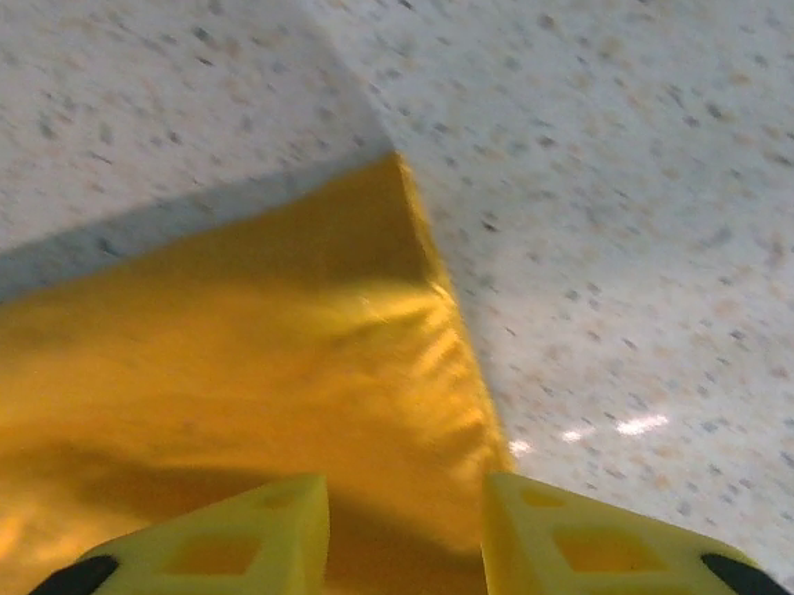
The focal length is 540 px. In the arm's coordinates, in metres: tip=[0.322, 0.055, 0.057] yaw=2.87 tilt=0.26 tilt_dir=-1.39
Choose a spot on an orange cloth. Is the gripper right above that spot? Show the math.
Orange cloth: pixel (287, 341)
Where the gripper would land: (421, 403)
Gap right in the picture: about -0.031 m
Gap up in the picture: about 0.017 m
Picture right, in the arm's axes = (cos(yaw), sin(yaw)) = (cos(2.87), sin(2.87)) = (-0.963, 0.268)
Picture up, in the arm's axes = (-sin(yaw), cos(yaw)) = (-0.268, -0.963)
Move = gap right * picture right + gap up * picture up = -0.031 * (-0.963, 0.268) + 0.017 * (-0.268, -0.963) = (0.025, -0.025) m
New position = tip + move = (0.322, 0.055) + (0.025, -0.025) = (0.347, 0.030) m
Distance to move = sqrt(0.025^2 + (-0.025)^2) = 0.035 m
Lined up (within 0.02 m)? 0.035 >= 0.02, so no
